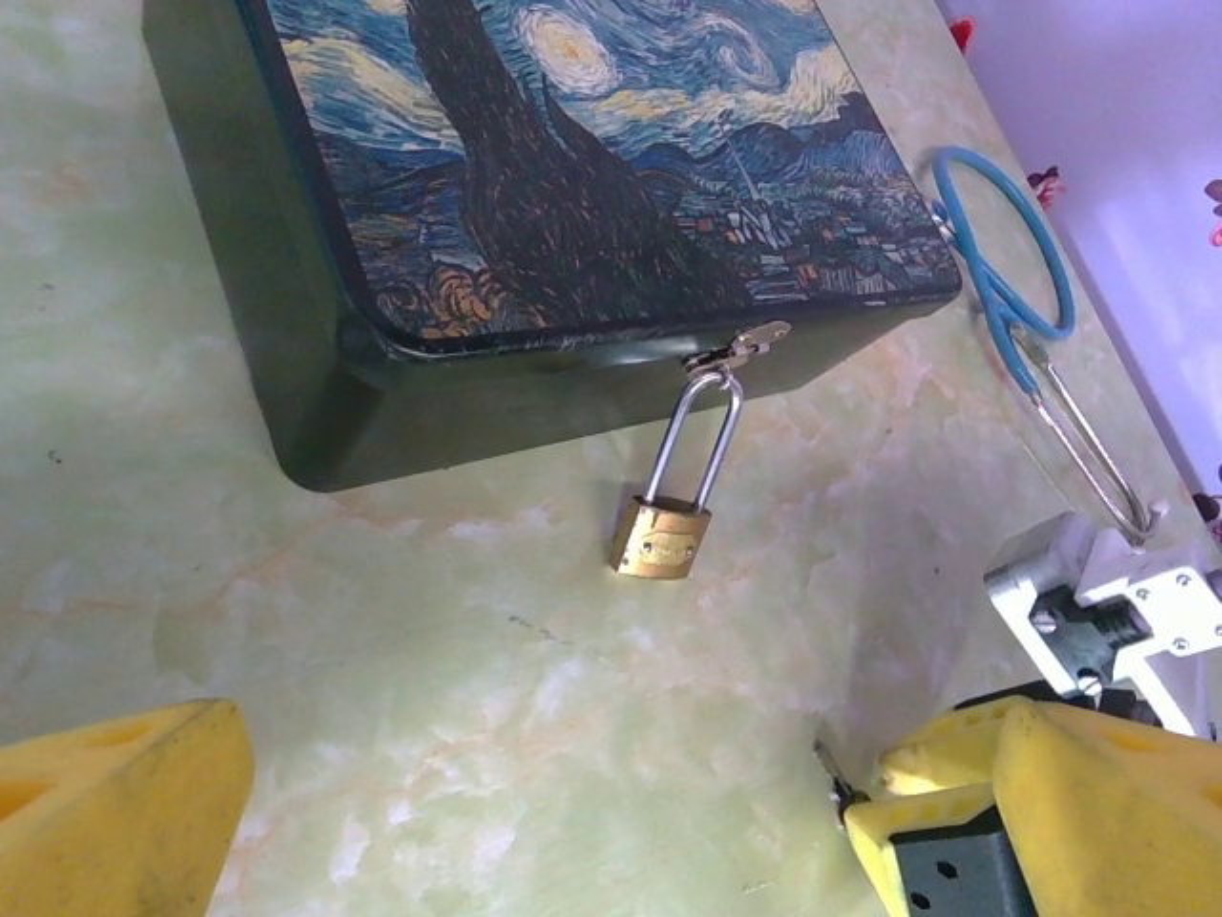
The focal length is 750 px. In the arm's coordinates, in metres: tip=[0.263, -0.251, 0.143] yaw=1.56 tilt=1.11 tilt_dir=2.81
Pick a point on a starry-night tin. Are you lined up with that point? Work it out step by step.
Starry-night tin: at (556, 191)
Spot straight below the gripper: (352, 775)
Error right in the picture ≈ 0.005 m
Error up in the picture ≈ 0.129 m
Picture right, in the arm's axes = (cos(yaw), sin(yaw)) = (cos(1.56), sin(1.56)) = (0.011, 1.000)
Picture up, in the arm's axes = (-sin(yaw), cos(yaw)) = (-1.000, 0.011)
Move = error right * picture right + error up * picture up = 0.005 * (0.011, 1.000) + 0.129 * (-1.000, 0.011) = (-0.129, 0.006) m
Goal = tip + move = (0.263, -0.251) + (-0.129, 0.006) = (0.134, -0.245) m
Length of the move = sqrt((-0.129)^2 + 0.006^2) = 0.129 m
Lined up (within 0.02 m)? 0.129 >= 0.02, so no
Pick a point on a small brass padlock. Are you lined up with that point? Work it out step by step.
Small brass padlock: at (663, 537)
Spot straight below the gripper: (352, 775)
Error right in the picture ≈ 0.083 m
Error up in the picture ≈ 0.077 m
Picture right, in the arm's axes = (cos(yaw), sin(yaw)) = (cos(1.56), sin(1.56)) = (0.011, 1.000)
Picture up, in the arm's axes = (-sin(yaw), cos(yaw)) = (-1.000, 0.011)
Move = error right * picture right + error up * picture up = 0.083 * (0.011, 1.000) + 0.077 * (-1.000, 0.011) = (-0.076, 0.084) m
Goal = tip + move = (0.263, -0.251) + (-0.076, 0.084) = (0.187, -0.167) m
Length of the move = sqrt((-0.076)^2 + 0.084^2) = 0.113 m
Lined up (within 0.02 m)? 0.113 >= 0.02, so no
